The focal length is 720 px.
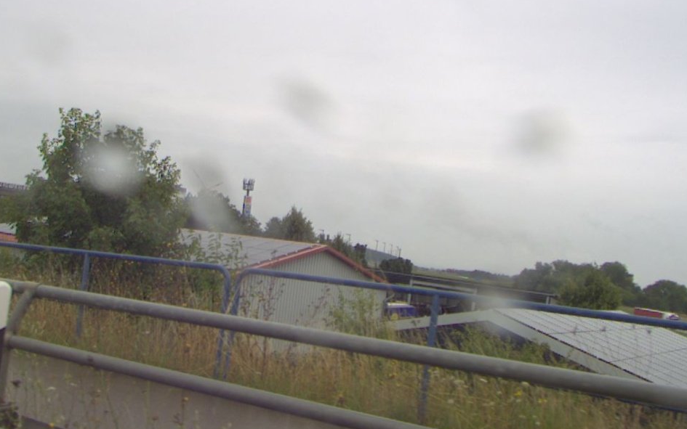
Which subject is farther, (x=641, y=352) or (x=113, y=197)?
(x=113, y=197)

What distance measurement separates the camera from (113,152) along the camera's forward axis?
56.2ft

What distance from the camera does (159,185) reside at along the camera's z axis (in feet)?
55.6

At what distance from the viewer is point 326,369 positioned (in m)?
6.60

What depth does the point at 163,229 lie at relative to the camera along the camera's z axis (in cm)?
1590

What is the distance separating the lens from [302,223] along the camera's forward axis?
2975 inches

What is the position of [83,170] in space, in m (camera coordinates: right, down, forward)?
(-6.04, -1.01, 16.12)

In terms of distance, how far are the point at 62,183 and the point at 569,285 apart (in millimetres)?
49805

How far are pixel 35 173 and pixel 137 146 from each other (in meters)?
2.68

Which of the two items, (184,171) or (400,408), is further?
(184,171)

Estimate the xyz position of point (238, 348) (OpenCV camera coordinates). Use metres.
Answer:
(-1.08, 1.32, 7.26)

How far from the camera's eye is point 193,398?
257 inches

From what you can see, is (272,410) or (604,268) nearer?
(272,410)

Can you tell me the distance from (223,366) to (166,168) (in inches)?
486

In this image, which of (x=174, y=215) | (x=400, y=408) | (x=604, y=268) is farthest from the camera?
(x=604, y=268)

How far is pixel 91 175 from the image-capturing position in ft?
53.3

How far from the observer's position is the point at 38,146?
16.3 meters

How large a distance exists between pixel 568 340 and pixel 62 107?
49.0 ft

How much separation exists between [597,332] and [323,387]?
8.01 ft

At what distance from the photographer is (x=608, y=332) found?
265 inches

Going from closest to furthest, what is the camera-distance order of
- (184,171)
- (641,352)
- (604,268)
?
(641,352)
(184,171)
(604,268)

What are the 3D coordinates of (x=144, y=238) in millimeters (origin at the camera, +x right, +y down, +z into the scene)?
(-4460, 493, 15605)

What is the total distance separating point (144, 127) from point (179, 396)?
1216 cm
